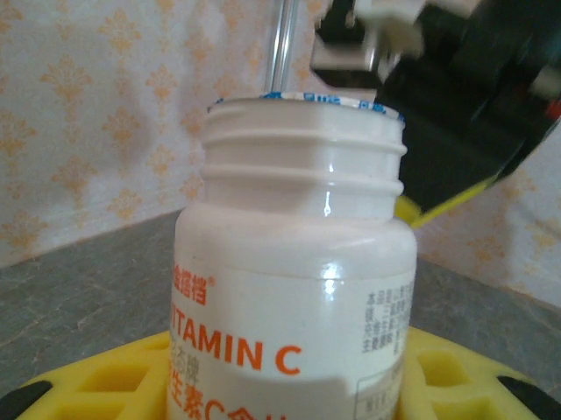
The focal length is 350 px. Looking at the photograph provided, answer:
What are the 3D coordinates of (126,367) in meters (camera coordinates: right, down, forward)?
(-0.030, 0.032, 0.069)

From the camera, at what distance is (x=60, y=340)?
33.4 centimetres

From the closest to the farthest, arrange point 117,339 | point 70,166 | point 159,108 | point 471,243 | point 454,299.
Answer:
point 117,339 → point 70,166 → point 454,299 → point 159,108 → point 471,243

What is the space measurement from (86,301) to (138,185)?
0.223 meters

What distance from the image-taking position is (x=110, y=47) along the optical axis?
1.481 feet

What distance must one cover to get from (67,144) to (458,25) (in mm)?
467

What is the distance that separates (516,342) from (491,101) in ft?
1.420

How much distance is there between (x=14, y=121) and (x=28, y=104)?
0.025 m

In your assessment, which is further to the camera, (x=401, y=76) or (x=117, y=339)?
(x=117, y=339)

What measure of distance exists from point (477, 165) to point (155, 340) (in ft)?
0.419

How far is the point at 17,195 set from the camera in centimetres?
41.8

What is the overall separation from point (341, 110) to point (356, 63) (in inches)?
6.27

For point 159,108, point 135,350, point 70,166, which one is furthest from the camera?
point 159,108

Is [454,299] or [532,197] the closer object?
[454,299]

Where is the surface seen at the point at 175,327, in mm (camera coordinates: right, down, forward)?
(-16, 19, 55)

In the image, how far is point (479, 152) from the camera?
0.439ft

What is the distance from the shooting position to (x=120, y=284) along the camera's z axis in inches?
16.70

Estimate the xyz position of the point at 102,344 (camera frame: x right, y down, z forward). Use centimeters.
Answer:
(-17.2, 13.2, 33.7)

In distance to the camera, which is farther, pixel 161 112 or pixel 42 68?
pixel 161 112

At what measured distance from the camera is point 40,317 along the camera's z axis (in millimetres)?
358

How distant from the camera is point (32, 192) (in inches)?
16.97

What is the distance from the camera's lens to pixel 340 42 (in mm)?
184

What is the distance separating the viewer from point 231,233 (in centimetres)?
4.8
